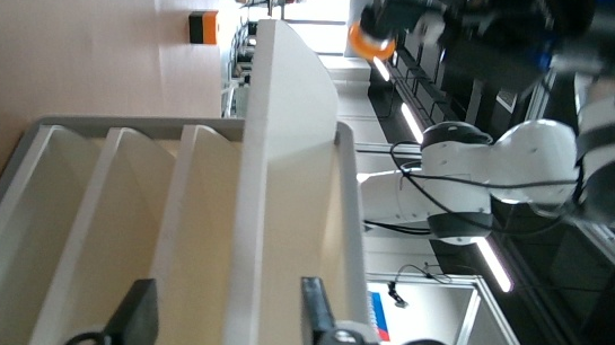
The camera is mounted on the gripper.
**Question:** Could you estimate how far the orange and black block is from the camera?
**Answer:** 1023 millimeters.

